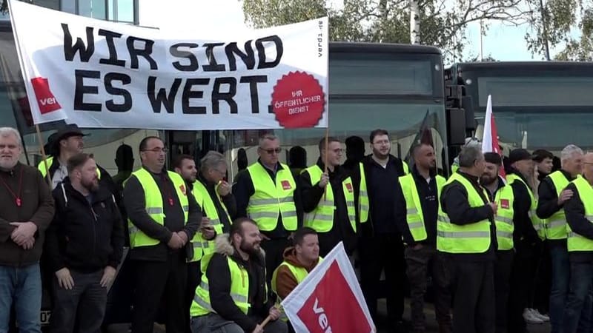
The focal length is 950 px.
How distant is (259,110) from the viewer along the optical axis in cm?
848

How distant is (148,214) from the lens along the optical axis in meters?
7.82

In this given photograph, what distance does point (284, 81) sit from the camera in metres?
8.57

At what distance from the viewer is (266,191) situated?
8.72 metres

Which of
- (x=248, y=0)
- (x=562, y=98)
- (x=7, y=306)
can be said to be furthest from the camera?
(x=248, y=0)

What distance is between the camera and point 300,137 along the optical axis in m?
9.34

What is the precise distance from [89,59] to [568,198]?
442 cm

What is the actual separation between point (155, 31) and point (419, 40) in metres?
17.3

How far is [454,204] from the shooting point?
8203 mm

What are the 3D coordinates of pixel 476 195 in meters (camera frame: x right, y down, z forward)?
(1.57, 0.25, 8.29)

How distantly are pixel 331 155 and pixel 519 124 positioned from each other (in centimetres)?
311

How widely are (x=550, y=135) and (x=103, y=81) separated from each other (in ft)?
18.2

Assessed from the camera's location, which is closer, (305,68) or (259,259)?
(259,259)

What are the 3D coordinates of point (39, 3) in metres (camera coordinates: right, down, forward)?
(-8.24, -5.24, 30.56)

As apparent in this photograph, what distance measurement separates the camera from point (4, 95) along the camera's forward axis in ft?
26.3

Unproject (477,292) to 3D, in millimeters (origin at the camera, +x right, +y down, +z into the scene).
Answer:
(1574, 1098, 8273)

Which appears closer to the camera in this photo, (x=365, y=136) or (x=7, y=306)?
(x=7, y=306)

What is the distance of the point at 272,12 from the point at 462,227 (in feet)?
87.7

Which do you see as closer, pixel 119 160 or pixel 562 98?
pixel 119 160

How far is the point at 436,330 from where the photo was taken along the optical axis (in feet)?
34.3

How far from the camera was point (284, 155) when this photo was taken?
30.7 feet

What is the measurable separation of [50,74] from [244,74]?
173 centimetres

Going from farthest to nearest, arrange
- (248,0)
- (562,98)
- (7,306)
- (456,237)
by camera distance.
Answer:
(248,0) → (562,98) → (456,237) → (7,306)
